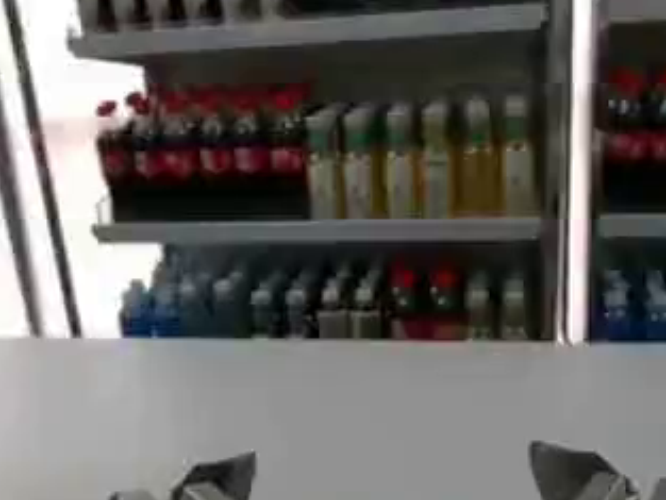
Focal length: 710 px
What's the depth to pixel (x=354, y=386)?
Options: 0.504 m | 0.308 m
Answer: 0.504 m
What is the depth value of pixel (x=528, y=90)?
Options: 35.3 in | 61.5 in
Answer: 61.5 in
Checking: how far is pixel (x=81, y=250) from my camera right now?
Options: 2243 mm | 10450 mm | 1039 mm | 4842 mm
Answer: 2243 mm
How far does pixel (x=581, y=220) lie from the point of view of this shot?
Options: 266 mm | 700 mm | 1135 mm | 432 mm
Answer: 1135 mm
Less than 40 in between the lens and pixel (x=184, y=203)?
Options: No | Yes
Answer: No
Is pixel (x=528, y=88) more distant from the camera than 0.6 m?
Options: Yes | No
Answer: Yes
